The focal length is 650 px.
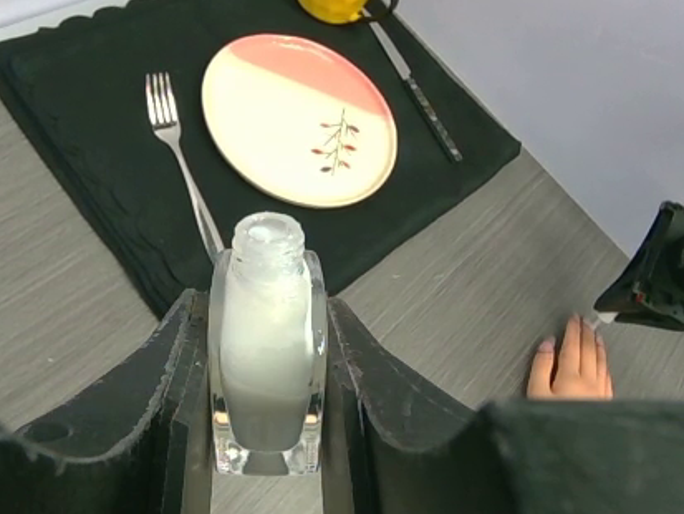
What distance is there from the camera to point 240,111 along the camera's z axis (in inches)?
24.25

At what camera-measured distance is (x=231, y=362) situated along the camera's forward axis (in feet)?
0.390

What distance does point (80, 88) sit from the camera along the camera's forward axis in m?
0.554

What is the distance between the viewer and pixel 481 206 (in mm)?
721

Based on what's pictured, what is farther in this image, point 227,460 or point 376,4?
point 376,4

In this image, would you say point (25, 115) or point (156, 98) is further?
point (156, 98)

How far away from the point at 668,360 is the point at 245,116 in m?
0.517

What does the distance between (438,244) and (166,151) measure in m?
0.284

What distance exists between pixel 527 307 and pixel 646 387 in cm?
15.1

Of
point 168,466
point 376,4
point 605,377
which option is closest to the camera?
point 168,466

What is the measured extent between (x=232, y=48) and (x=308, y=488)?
419 mm

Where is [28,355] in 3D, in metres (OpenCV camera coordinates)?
(-0.226, 0.072, 0.453)

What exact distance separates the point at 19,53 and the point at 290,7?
30.9cm

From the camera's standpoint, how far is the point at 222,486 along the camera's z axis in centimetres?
47.5

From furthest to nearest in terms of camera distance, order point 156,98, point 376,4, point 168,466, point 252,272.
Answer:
point 376,4
point 156,98
point 252,272
point 168,466

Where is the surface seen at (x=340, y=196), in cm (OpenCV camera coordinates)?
(-0.3, -5.8, 62.0)

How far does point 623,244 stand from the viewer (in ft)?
2.732

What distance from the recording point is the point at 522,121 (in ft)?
2.745

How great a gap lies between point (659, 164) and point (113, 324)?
61.6cm

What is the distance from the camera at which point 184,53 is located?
0.625m

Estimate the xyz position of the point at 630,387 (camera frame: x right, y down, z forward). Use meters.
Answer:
(0.290, 0.131, 0.693)

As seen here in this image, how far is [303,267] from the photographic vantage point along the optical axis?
0.392 feet
